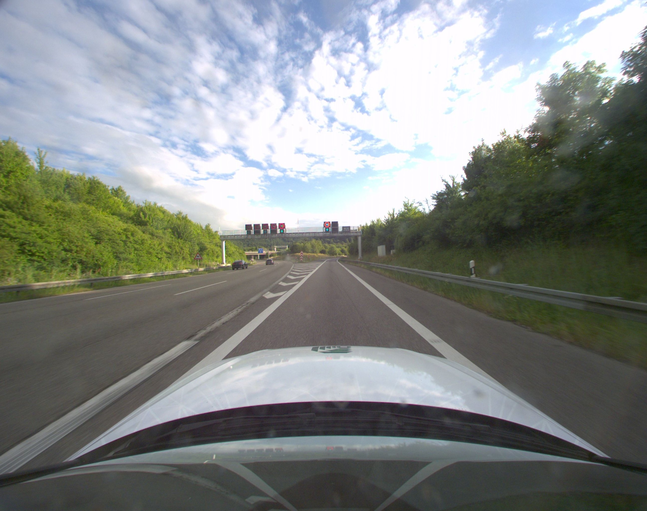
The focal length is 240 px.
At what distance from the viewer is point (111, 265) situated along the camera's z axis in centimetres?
2220

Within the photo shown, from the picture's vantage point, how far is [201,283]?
16.4 m

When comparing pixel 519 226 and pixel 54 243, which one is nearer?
pixel 519 226

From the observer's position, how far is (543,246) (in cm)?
1139

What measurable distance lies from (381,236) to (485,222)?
30392 millimetres

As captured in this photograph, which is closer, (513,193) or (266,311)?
(266,311)

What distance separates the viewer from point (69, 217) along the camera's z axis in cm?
2343

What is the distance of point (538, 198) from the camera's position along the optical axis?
11550 mm

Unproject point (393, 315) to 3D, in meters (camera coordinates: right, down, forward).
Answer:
(1.70, 1.56, 6.30)

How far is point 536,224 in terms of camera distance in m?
11.6

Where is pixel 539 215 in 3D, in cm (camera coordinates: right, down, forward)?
(1002, -178, 1147)

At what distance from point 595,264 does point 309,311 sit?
1015cm

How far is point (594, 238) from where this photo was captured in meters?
9.41

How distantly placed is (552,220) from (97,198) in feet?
165

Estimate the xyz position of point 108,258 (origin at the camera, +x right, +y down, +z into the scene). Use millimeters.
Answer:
(-19962, 414, 22014)

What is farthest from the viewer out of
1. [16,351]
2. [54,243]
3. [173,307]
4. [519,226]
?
[54,243]

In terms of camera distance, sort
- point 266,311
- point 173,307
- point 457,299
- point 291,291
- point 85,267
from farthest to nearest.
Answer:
1. point 85,267
2. point 291,291
3. point 457,299
4. point 173,307
5. point 266,311

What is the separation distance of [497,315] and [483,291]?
5.26 feet

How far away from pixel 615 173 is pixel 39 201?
33920mm

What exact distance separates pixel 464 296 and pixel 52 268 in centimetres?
2618

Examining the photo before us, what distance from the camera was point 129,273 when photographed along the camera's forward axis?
19900 millimetres

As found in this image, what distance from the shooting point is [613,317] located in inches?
167

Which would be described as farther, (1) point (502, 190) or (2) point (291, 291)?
(1) point (502, 190)
